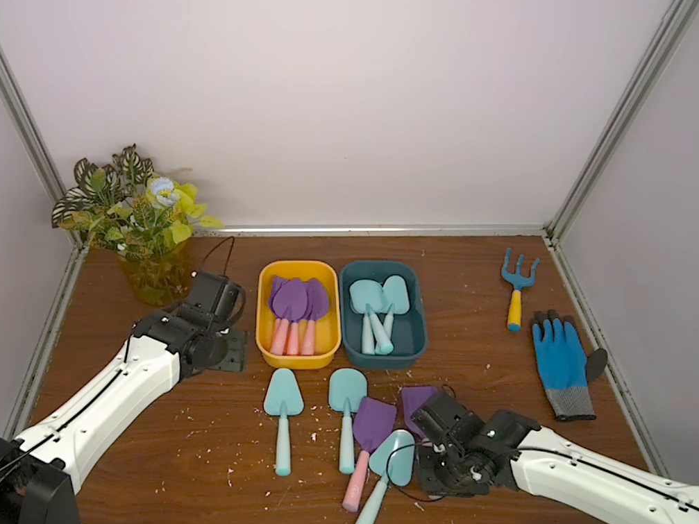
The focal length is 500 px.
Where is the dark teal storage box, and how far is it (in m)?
(411, 336), 1.027 m
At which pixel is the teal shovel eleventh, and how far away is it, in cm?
(395, 288), 108.9 cm
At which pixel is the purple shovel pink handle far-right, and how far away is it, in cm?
(315, 296), 109.0 cm
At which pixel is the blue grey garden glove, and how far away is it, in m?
(568, 369), 0.979 m
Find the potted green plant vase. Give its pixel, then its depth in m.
(150, 221), 0.990 m
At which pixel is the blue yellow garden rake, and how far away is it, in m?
(518, 280), 1.127 m
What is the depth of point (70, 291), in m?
1.15
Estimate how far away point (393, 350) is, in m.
0.96
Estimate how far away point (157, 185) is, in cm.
95.8
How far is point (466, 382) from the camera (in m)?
0.97
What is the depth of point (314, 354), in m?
0.98
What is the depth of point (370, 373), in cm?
98.0
